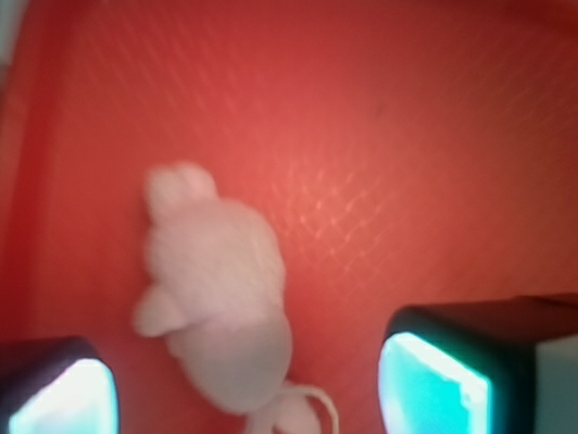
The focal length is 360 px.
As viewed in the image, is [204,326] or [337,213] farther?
[337,213]

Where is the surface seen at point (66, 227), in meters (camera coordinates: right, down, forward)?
(-0.082, 0.004, 0.123)

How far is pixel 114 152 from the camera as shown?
12.9cm

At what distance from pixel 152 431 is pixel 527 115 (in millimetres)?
202

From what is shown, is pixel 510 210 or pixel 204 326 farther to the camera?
pixel 510 210

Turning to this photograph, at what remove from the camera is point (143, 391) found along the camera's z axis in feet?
0.403

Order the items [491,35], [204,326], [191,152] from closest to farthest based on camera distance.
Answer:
1. [204,326]
2. [191,152]
3. [491,35]

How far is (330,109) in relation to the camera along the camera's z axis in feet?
0.476

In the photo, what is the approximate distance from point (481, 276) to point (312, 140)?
0.089 metres

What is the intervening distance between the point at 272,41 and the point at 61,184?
100 mm

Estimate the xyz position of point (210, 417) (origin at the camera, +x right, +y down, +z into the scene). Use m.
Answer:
(-0.028, 0.073, 0.126)

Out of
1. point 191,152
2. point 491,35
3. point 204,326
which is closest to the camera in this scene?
point 204,326

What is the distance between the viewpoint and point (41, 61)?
0.120m

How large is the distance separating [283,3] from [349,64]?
0.037 m

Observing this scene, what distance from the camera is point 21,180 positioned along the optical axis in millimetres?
114

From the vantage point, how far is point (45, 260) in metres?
0.121

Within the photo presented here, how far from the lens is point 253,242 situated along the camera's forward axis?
10.8 centimetres

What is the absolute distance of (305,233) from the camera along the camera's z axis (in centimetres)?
13.9

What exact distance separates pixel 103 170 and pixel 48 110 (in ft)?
0.101

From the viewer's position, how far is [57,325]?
0.392ft

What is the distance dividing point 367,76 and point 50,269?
14.5cm

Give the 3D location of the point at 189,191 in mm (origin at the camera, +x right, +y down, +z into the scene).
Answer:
(-32, -8, 113)
